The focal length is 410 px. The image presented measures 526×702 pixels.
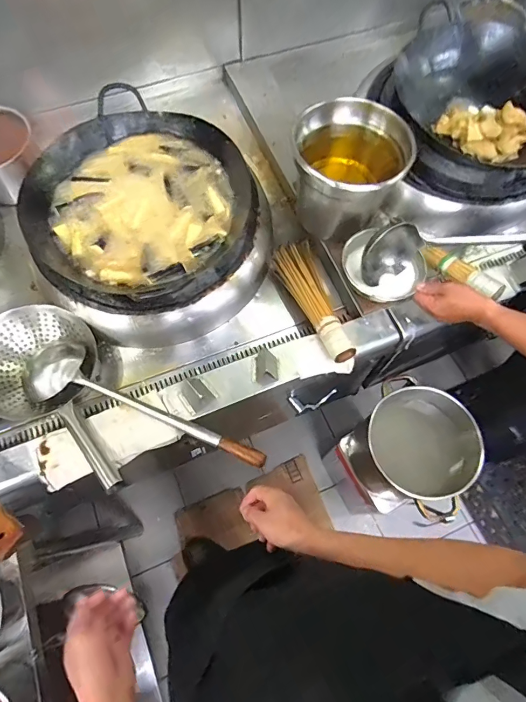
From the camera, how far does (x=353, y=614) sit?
17.99 inches

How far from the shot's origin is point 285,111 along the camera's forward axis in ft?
3.719

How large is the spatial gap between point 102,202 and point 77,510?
1.149m

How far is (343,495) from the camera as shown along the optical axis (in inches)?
58.96

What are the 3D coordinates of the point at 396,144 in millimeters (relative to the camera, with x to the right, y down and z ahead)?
(277, -429, 842)

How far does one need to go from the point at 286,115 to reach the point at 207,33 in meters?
0.332

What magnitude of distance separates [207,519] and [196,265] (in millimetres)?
971

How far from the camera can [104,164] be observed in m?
0.847

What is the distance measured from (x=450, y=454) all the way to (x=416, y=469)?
11.9 cm

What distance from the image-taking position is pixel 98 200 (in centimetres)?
81.6

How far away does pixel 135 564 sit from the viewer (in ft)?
4.498

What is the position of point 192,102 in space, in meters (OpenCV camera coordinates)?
(-0.209, -0.734, 1.196)

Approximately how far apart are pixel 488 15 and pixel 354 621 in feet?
5.285

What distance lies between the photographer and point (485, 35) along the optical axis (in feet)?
3.227

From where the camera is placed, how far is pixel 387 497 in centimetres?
112.0

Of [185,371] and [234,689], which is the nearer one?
[234,689]

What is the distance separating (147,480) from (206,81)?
1.318 metres

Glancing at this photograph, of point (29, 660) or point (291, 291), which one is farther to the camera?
point (291, 291)

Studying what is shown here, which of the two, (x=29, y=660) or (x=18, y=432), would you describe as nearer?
(x=29, y=660)

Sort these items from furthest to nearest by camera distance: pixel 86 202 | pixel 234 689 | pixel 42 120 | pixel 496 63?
pixel 42 120 → pixel 496 63 → pixel 86 202 → pixel 234 689

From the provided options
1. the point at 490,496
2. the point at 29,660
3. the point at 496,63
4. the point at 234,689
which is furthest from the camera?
the point at 490,496

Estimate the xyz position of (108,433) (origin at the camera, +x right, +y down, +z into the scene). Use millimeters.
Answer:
(-287, 153, 754)

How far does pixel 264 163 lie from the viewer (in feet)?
3.527
